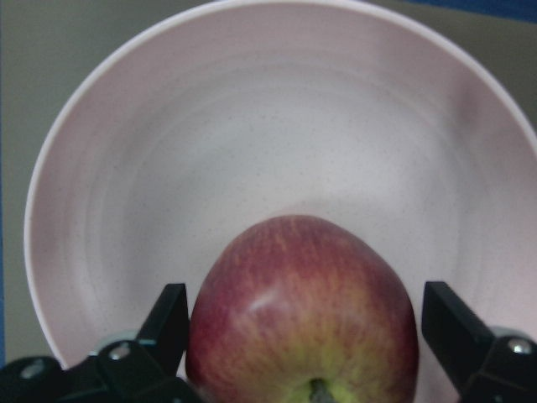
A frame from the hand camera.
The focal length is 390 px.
To reach the bowl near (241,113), the hand has to go left.
On the wrist cam picture, the bowl is away from where the fingers aim, vertically, by 7cm up.
